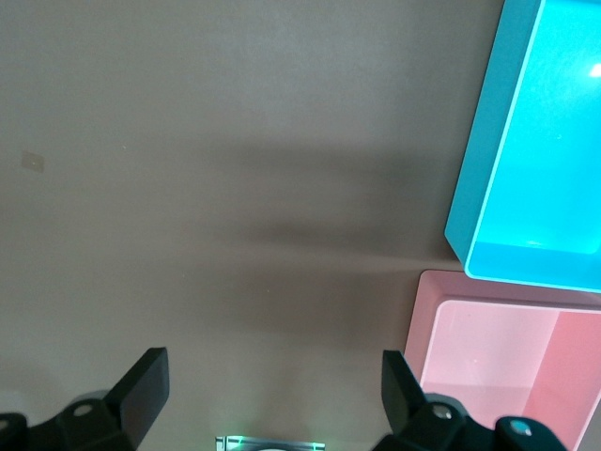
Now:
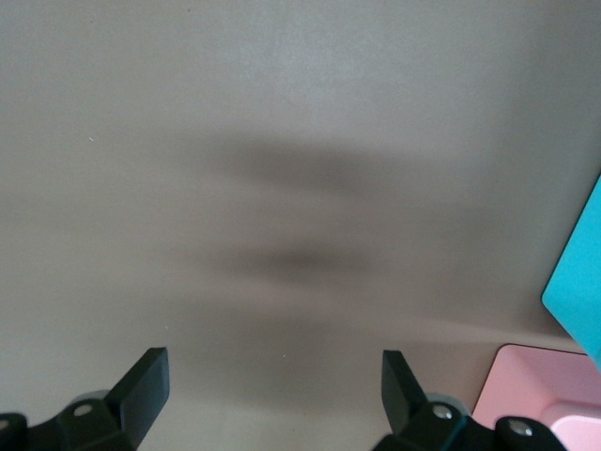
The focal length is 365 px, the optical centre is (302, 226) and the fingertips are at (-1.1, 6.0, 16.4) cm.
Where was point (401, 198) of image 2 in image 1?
[337, 174]
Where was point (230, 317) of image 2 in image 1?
[229, 267]
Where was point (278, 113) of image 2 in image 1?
[246, 119]
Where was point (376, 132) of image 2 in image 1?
[313, 127]
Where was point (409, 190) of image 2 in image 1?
[342, 167]
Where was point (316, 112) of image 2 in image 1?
[270, 117]
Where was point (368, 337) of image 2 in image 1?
[330, 273]
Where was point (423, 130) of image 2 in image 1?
[345, 123]
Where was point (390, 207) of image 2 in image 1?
[330, 180]
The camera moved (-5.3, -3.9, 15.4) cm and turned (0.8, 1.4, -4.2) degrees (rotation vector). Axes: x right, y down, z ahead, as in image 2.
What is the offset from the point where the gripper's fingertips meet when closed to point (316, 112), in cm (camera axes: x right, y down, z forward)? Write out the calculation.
In image 1: (270, 117)
Lens distortion: small
Corrected for the turn = (270, 117) rotated by (-0.8, -1.4, 4.2) degrees = (269, 120)
Disparity in x = 269 − 316 = -47 px
Pixels from centre = 269 − 302 = -33 px
Depth = (focal length × move right − pixels from centre × move ahead) / disparity = (365 × (-5.3) − (-33) × 15.4) / (-47) = (-1934.5 − (-508.2)) / (-47) = -1426.3 / (-47) = 30.3 cm
Right of the camera = (x − centre x) × depth / focal length = (316 − 302) × 30.3 / 365 = 1.2 cm
Down from the camera = (y − centre y) × depth / focal length = (112 − 226) × 30.3 / 365 = -9.5 cm
From the fingertips = (right, down, depth) − fingertips = (1.2, -9.5, 30.3) − (-1.1, 6.0, 16.4) = (2.3, -15.5, 13.9) cm
Between the fingers? no
